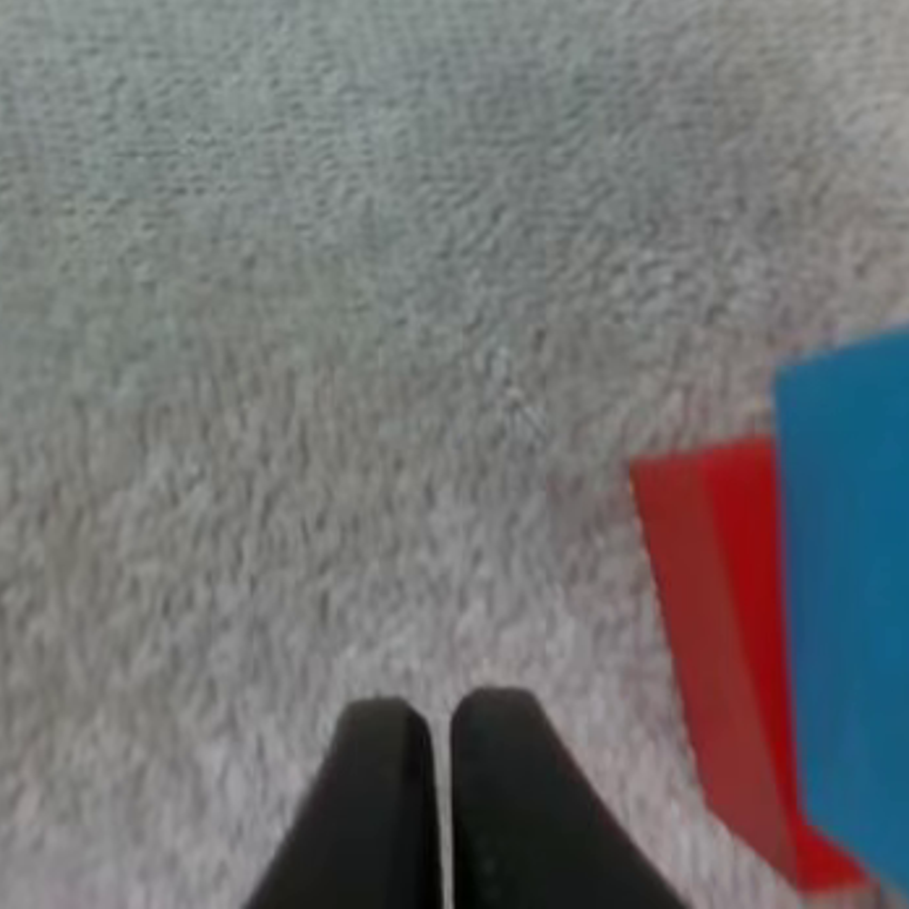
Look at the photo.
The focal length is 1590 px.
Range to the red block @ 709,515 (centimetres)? roughly 15.7 cm
